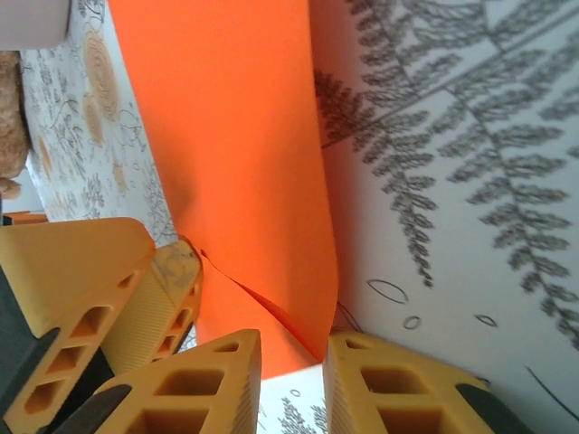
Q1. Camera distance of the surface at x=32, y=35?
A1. About 17.2 cm.

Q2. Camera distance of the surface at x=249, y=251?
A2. About 11.1 cm.

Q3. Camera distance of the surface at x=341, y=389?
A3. About 6.6 cm.

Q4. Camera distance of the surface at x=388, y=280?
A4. About 7.6 cm.

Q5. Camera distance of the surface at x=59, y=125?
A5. About 27.9 cm.

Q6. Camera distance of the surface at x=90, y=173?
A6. About 24.6 cm.

